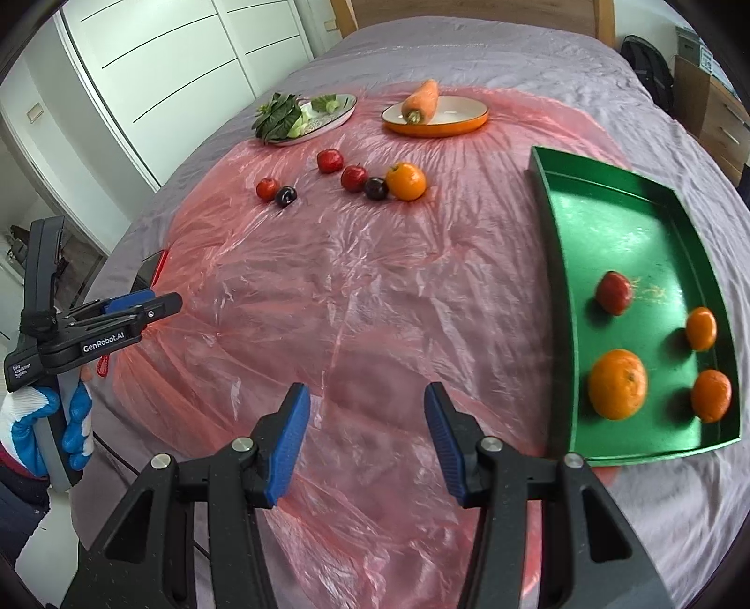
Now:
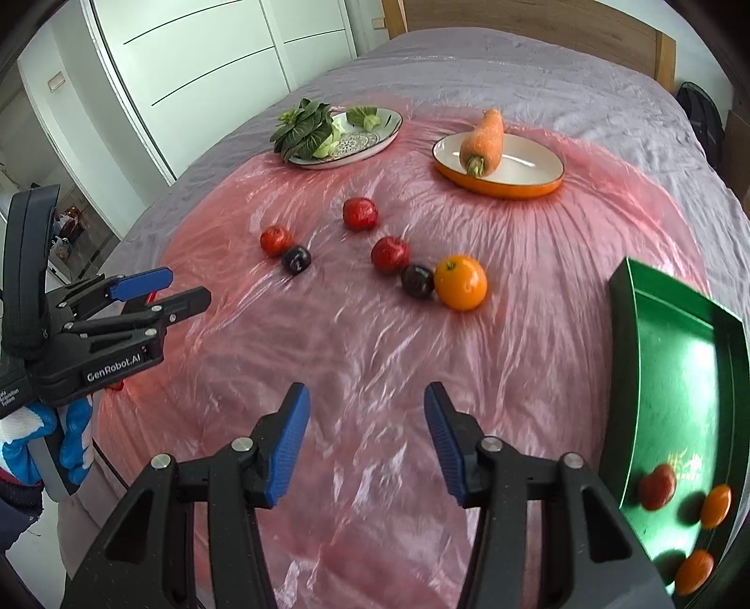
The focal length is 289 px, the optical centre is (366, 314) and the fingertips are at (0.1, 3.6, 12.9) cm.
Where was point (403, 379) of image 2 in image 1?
[373, 243]
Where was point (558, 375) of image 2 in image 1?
[490, 221]
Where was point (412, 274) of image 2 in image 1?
[371, 182]
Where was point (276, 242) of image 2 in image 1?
[269, 187]
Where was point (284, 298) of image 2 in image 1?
[278, 220]
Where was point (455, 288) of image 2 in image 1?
[402, 182]
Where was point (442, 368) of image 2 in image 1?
[400, 231]
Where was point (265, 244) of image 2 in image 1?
[260, 191]
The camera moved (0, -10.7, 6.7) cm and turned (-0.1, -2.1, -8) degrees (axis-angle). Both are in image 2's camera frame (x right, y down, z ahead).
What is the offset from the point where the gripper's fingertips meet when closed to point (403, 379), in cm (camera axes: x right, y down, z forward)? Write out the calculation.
In image 1: (373, 243)
Lens distortion: small
Corrected for the turn = (373, 243) rotated by (0.1, 2.1, 8) degrees = (393, 245)
Disparity in y = 245 − 379 = -134 px
Pixels from centre = 245 − 314 = -69 px
Depth = (focal length × move down − pixels from centre × move ahead) ÷ disparity = (289 × (-10.7) − (-69) × 6.7) ÷ (-134) = (-3092.3 − (-462.3)) ÷ (-134) = -2630 ÷ (-134) = 19.6 cm
Right of the camera = (x − centre x) × depth ÷ focal length = (403 − 366) × 19.6 ÷ 289 = 2.5 cm
Down from the camera = (y − centre y) × depth ÷ focal length = (379 − 314) × 19.6 ÷ 289 = 4.4 cm
Offset = (right, down, depth) − fingertips = (2.5, 4.4, 19.6) − (0.1, 3.6, 12.9) = (2.4, 0.8, 6.7) cm
Between the fingers? no
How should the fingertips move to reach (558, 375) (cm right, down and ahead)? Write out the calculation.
In image 1: (490, 221)
Lens distortion: too large to triangulate
Estimated depth ≈ 16.1 cm
Right of the camera ≈ 13.1 cm
Down from the camera ≈ 4.2 cm
Offset = (right, down, depth) − fingertips = (13.1, 4.2, 16.1) − (0.1, 3.6, 12.9) = (13.0, 0.6, 3.2) cm
Between the fingers? no
